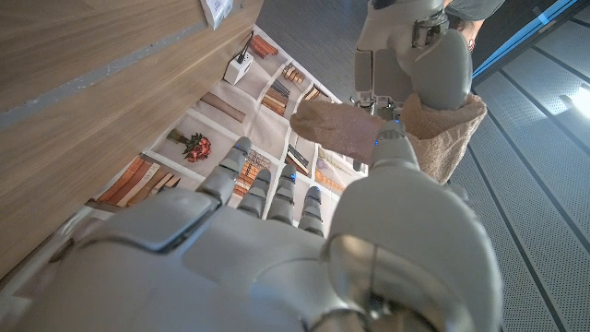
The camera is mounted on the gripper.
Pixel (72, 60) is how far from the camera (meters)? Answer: 0.232 m
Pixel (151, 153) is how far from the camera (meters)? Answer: 0.523 m
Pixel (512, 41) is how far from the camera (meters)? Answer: 1.560 m
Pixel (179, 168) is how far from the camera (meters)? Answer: 0.545 m
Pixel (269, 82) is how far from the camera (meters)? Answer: 0.934 m
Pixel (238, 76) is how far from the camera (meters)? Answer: 0.783 m
